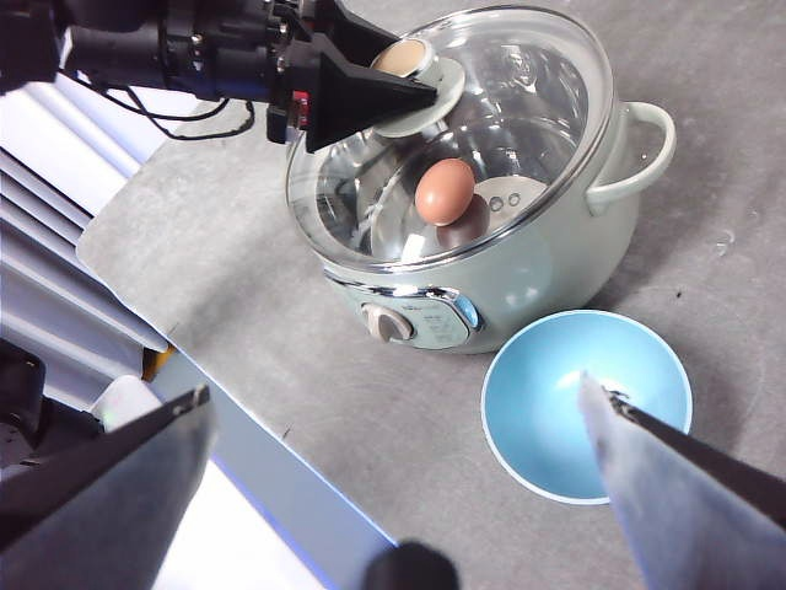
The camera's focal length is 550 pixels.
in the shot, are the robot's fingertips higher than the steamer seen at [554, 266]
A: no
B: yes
A
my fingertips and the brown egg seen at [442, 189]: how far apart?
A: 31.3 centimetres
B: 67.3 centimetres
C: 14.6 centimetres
A
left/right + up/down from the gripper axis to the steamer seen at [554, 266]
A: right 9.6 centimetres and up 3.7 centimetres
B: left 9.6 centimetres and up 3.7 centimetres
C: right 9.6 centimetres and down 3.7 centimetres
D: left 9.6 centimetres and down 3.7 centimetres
C
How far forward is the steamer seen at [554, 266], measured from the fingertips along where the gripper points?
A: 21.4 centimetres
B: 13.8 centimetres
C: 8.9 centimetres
A
